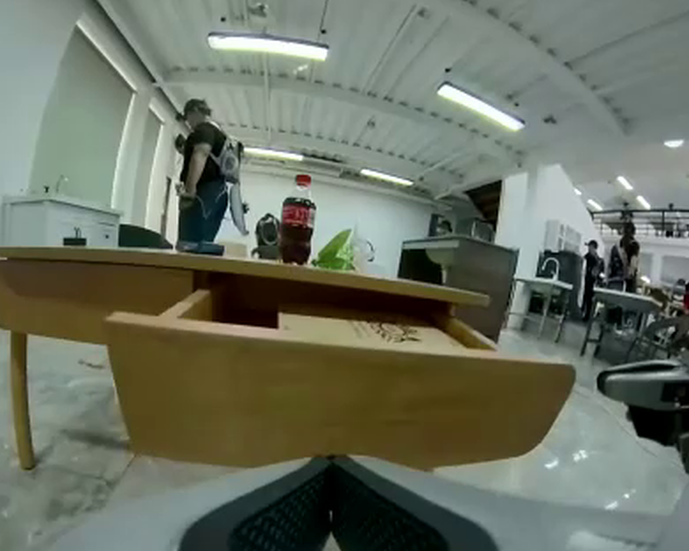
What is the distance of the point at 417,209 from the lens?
6207mm

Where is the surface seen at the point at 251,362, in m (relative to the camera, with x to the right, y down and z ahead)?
(-0.057, 0.052, 0.150)

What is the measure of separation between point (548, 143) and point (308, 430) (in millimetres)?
5149

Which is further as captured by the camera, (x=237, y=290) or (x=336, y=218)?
(x=336, y=218)

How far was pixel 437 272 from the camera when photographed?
228.1cm

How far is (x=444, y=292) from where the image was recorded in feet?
1.129

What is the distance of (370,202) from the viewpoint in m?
6.015

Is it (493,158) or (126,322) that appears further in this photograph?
(493,158)

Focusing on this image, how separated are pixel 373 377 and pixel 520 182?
5.649m

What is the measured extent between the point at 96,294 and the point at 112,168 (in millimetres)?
3741

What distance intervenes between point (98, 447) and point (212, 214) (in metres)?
1.895

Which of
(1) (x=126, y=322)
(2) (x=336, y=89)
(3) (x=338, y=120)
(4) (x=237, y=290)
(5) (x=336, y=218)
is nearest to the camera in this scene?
(1) (x=126, y=322)

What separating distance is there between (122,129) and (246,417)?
4.269 meters

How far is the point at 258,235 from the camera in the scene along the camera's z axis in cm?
509.9

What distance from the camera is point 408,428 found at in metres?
0.180

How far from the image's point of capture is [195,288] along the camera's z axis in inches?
12.28

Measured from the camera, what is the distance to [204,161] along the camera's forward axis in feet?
6.131

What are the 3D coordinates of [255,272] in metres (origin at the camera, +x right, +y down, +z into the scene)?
(-0.102, -0.005, 0.298)

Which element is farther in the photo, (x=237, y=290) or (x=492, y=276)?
(x=492, y=276)

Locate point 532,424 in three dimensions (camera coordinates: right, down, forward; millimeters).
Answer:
(191, 140, 209)

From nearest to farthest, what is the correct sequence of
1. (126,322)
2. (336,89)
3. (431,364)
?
(126,322) < (431,364) < (336,89)

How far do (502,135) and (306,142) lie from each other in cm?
345.2

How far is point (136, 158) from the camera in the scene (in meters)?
2.958
